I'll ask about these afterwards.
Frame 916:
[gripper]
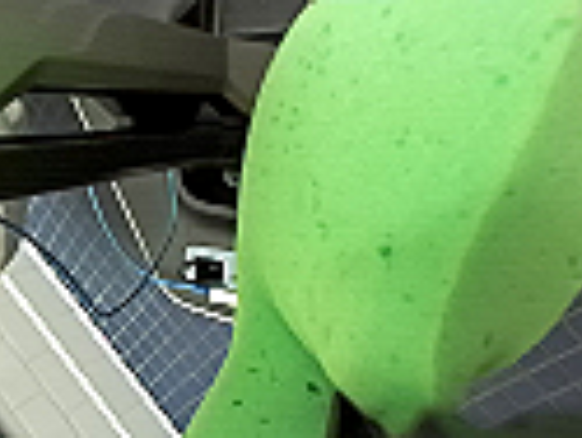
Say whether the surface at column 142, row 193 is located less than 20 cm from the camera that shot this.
Nope.
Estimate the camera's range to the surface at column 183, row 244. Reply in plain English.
Approximately 51.1 cm.
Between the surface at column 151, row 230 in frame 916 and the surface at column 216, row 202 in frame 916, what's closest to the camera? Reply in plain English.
Closer: the surface at column 216, row 202 in frame 916
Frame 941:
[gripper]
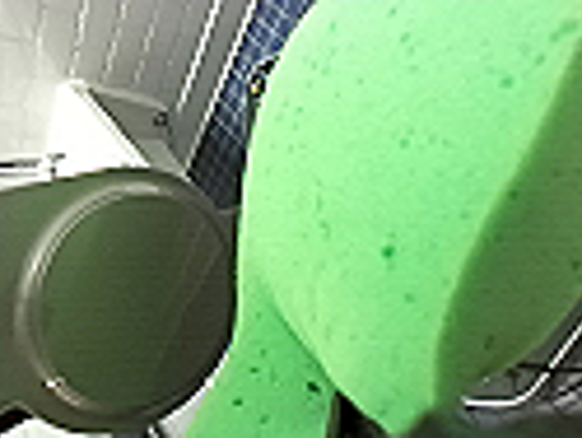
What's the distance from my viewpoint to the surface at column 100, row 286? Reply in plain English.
Estimated at 17.7 cm.
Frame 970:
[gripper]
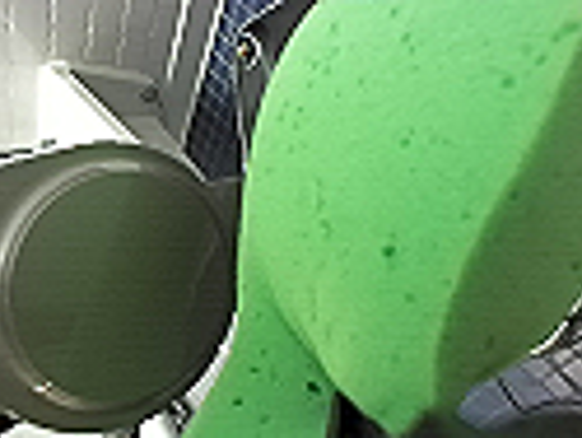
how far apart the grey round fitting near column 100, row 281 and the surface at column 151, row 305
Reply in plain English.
Approximately 2.6 cm.
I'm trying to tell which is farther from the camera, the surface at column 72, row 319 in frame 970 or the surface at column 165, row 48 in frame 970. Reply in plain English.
the surface at column 165, row 48 in frame 970
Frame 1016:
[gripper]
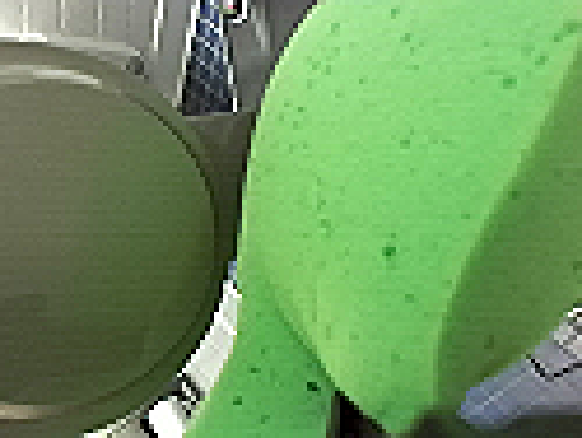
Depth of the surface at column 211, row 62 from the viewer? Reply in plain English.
115.1 cm.
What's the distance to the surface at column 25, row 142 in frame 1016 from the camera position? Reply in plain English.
I'd estimate 11.9 cm.
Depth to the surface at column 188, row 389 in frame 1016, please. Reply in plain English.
117.5 cm.
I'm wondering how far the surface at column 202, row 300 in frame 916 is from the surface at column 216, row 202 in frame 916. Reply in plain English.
Roughly 12.4 cm.
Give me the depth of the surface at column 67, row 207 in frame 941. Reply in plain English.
Somewhere near 17.3 cm.
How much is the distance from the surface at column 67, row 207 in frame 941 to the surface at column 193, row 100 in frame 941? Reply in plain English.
~128.2 cm
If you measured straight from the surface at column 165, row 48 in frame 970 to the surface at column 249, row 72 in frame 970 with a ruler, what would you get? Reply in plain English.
It's about 69.5 cm.
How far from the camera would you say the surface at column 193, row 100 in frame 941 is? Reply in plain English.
The surface at column 193, row 100 in frame 941 sits about 137.1 cm away.
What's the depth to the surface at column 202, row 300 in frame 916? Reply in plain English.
49.5 cm.
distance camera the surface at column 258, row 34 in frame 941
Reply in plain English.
About 113.6 cm from the camera.
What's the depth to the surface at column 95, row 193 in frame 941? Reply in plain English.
The camera is 18.0 cm from the surface at column 95, row 193 in frame 941.
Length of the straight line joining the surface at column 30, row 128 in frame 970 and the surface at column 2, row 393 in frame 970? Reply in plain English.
Roughly 119.9 cm in a straight line.
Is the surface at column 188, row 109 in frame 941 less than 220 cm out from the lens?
Yep.
